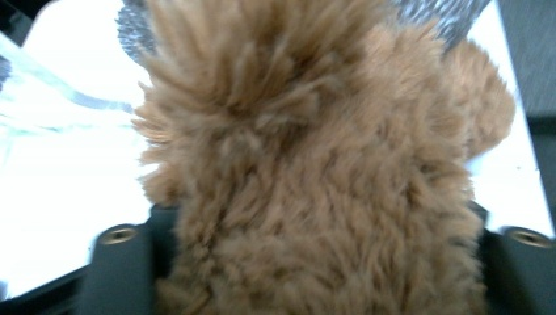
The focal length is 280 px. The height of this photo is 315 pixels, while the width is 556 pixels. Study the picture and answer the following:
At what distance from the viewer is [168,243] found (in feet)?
0.240

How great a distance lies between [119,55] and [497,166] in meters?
0.357

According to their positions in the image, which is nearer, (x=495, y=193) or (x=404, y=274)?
(x=404, y=274)

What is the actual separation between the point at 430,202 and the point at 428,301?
0.077 ft

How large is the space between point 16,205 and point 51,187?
4.3 cm

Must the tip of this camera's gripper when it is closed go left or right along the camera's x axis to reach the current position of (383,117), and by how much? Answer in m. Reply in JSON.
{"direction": "right", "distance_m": 0.018}

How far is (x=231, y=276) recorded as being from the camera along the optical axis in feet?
0.231

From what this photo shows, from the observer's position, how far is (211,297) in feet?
0.231

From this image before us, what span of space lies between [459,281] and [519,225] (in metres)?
0.127

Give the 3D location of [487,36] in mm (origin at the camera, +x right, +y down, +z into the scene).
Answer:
(148, -85, 198)

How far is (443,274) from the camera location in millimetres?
68

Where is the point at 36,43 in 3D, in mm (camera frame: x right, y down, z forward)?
(-320, -150, 375)

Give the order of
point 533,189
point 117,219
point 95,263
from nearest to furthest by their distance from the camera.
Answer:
point 95,263, point 533,189, point 117,219

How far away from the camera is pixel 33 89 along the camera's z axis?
32.9cm

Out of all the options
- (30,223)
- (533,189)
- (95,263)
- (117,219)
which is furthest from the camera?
(30,223)

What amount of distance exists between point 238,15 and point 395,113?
49mm

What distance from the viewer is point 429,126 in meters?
0.078

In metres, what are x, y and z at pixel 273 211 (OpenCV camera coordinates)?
(-0.001, 0.014, 0.074)

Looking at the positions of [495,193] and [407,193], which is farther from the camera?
[495,193]

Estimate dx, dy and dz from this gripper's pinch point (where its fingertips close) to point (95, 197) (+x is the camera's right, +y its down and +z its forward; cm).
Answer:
(-17.2, 2.9, 13.8)

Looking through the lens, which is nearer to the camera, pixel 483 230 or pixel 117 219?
pixel 483 230

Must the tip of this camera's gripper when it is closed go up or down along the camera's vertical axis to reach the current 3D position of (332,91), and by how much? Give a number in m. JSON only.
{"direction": "up", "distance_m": 0.024}

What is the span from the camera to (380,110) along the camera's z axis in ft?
0.252

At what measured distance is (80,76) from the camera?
31.5 centimetres

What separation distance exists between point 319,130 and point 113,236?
0.058 metres

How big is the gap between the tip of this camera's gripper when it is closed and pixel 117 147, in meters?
0.220

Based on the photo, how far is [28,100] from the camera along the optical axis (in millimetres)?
325
